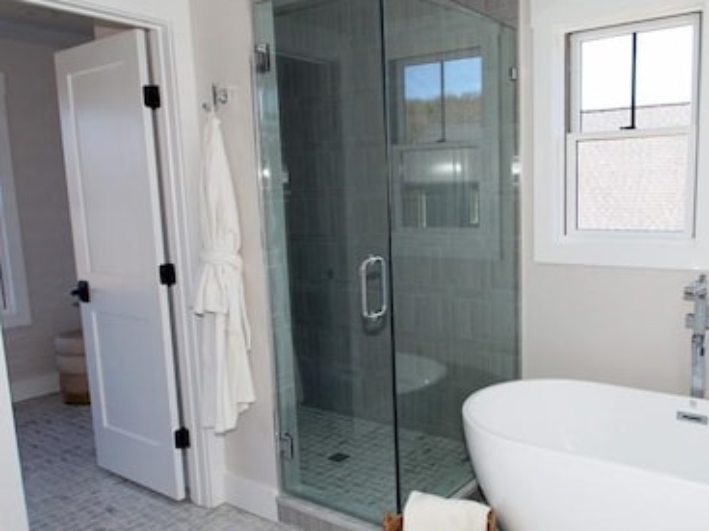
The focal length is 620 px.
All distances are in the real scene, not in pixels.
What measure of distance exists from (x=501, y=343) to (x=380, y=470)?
838mm

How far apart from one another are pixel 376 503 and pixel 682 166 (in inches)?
76.3

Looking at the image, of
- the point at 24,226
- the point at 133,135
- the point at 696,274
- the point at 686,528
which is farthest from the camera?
the point at 24,226

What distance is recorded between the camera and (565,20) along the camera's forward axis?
267 cm

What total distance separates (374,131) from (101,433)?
211cm

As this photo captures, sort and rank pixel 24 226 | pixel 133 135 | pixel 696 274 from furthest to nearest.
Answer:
pixel 24 226 > pixel 133 135 > pixel 696 274

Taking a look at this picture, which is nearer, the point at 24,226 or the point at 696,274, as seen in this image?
the point at 696,274

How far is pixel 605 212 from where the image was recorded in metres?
2.75

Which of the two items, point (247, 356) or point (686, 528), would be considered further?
point (247, 356)

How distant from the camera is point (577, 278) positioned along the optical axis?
2765mm

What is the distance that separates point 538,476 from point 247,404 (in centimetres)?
138

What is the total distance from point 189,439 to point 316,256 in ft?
3.35

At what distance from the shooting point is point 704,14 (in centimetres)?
231

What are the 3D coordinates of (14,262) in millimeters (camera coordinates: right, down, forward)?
(-2342, -9, 4789)

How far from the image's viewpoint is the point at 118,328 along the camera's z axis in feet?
10.4

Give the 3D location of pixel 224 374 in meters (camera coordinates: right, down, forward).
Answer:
(-0.53, 0.46, 2.70)

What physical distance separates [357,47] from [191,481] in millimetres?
2092

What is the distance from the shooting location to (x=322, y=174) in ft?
9.78

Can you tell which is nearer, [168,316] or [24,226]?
[168,316]

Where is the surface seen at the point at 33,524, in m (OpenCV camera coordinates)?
(-1.39, 1.15, 2.95)

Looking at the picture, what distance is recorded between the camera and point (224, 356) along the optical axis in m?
2.70

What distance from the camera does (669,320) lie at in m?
2.50

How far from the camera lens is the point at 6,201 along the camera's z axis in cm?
476
